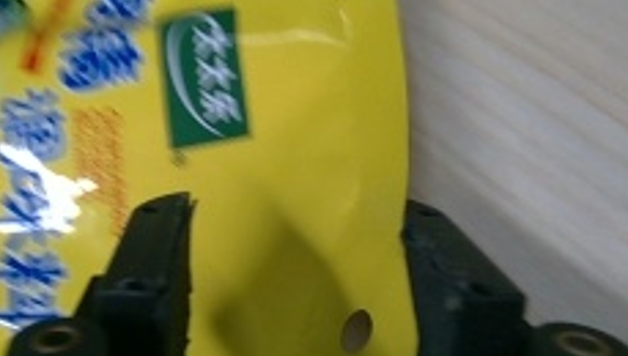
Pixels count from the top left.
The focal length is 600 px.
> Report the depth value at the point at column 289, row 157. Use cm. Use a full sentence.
The camera is 10.7 cm from the point at column 289, row 157.
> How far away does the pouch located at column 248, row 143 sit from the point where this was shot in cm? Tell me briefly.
11.3 cm from the camera.
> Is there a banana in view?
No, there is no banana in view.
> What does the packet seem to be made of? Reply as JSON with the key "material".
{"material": "plastic film"}
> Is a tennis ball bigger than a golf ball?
Yes, a tennis ball is bigger than a golf ball.
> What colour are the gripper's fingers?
Black
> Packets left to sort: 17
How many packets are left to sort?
17 packets
